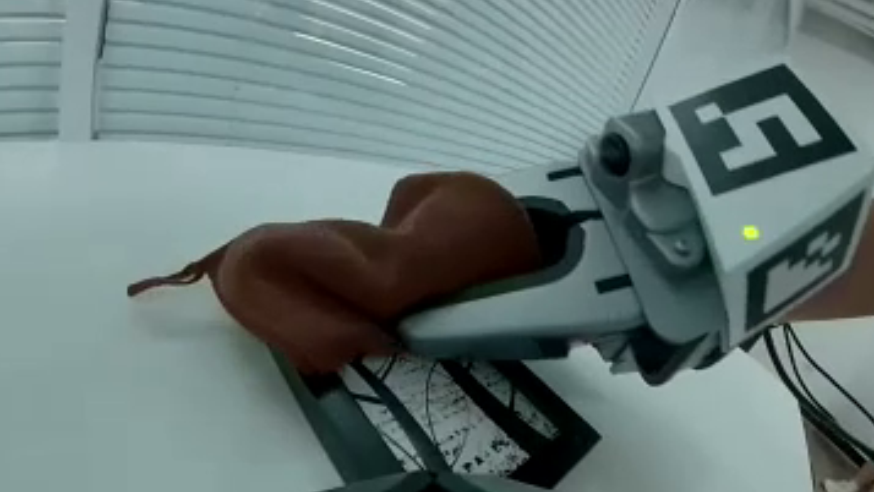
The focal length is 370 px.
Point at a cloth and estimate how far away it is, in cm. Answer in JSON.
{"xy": [324, 292], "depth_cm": 15.0}
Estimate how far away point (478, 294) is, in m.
0.157
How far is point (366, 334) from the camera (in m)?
0.155
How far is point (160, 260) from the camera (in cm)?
17.8
